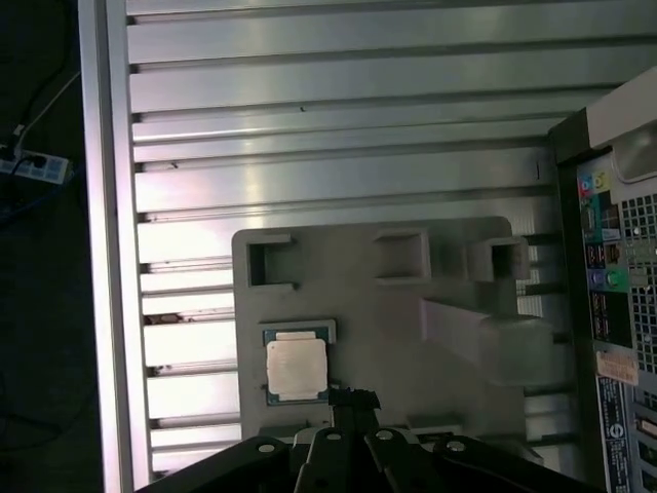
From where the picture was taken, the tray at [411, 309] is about 311 millimeters away.
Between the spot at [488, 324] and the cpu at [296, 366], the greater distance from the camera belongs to the cpu at [296, 366].
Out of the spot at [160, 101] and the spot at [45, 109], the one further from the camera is the spot at [45, 109].
